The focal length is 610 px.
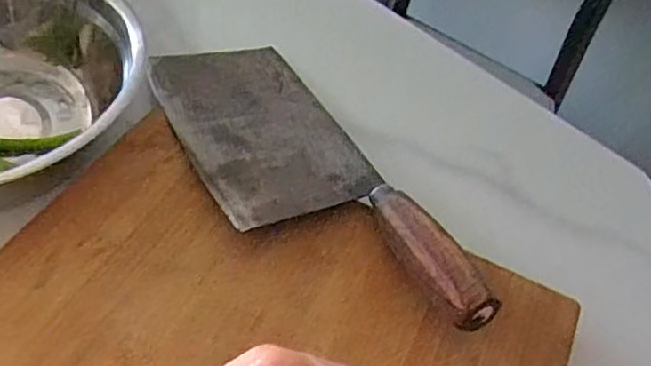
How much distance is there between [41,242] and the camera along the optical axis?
0.33 m

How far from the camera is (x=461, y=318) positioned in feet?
0.99

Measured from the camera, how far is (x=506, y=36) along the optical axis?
1048mm

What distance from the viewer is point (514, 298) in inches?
13.56

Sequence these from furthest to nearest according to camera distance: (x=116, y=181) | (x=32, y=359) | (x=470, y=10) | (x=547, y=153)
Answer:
(x=470, y=10) → (x=547, y=153) → (x=116, y=181) → (x=32, y=359)

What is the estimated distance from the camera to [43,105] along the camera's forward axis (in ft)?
1.39

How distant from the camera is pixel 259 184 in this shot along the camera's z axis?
0.36 meters

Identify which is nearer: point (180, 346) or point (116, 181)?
point (180, 346)

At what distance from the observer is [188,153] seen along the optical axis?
37.6 cm

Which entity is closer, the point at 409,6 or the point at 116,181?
the point at 116,181

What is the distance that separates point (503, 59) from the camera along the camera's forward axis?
107.1 centimetres

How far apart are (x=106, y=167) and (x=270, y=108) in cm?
11.7

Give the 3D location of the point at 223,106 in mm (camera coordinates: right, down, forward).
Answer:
(-70, -53, 417)

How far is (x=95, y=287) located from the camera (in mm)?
315

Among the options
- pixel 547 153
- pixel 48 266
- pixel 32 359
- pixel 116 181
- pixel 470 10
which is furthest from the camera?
pixel 470 10

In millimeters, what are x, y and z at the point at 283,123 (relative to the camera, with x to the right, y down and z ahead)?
(-29, -41, 413)

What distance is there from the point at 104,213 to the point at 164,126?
0.08 metres

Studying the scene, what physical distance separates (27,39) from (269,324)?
25.2cm

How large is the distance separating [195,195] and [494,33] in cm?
84.2

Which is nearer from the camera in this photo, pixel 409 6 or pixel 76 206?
pixel 76 206

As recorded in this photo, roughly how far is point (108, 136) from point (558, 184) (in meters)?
0.34

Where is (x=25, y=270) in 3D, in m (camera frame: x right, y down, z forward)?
(-0.157, 0.046, 0.316)

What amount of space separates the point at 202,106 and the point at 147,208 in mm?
96
